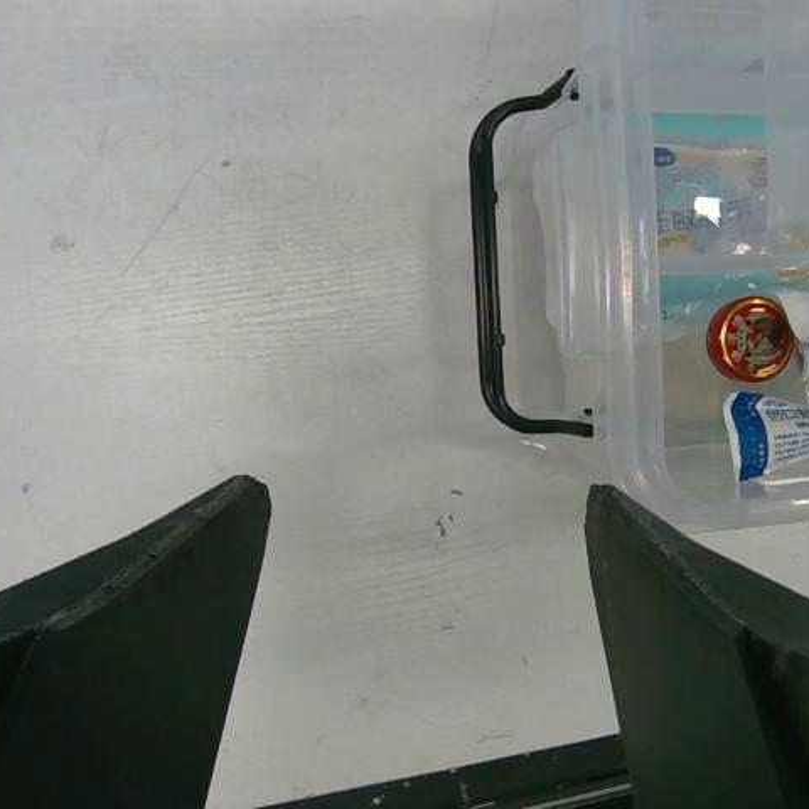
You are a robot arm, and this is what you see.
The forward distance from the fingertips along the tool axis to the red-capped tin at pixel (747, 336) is 0.07 m.
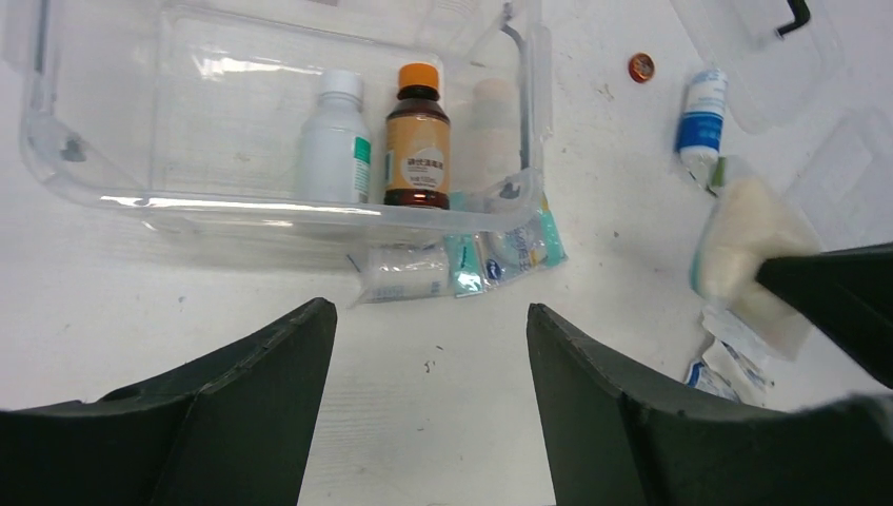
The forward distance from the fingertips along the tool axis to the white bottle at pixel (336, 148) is 0.14 m.
